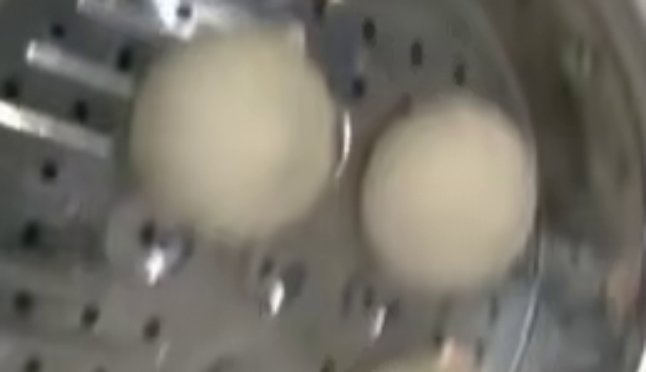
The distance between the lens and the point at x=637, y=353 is 34.5 cm.
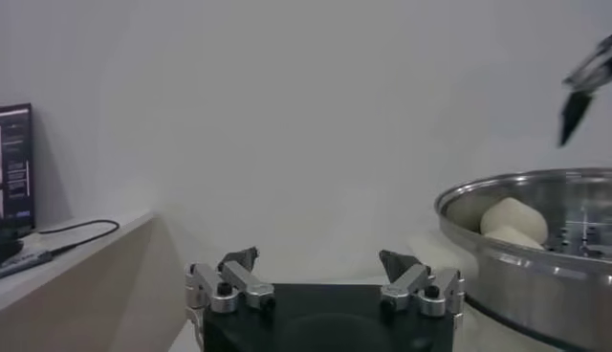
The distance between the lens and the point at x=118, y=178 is 67.0 cm.
